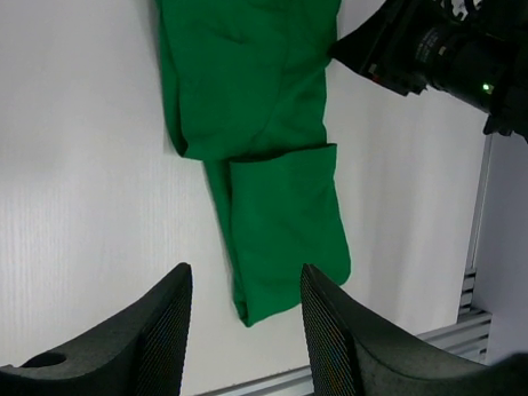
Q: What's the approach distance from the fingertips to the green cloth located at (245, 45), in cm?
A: 34.0
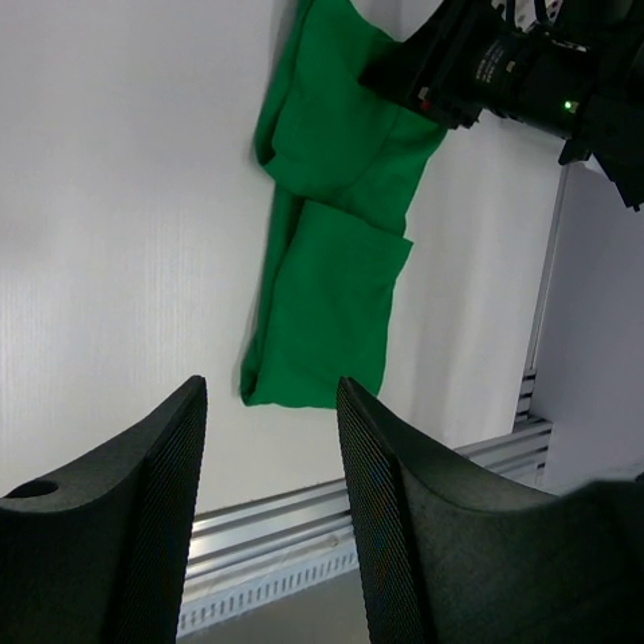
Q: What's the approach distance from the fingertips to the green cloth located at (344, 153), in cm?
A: 35.1
